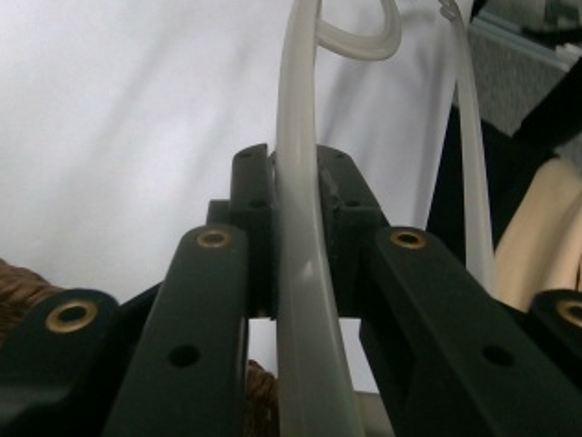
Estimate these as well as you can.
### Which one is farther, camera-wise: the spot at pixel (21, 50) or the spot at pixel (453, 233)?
the spot at pixel (453, 233)

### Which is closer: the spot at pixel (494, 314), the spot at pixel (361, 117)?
the spot at pixel (494, 314)

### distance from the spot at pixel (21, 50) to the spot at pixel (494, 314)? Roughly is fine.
~319 millimeters

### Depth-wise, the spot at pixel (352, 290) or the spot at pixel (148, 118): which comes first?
the spot at pixel (352, 290)

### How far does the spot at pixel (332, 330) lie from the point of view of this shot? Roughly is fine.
~76 millimeters

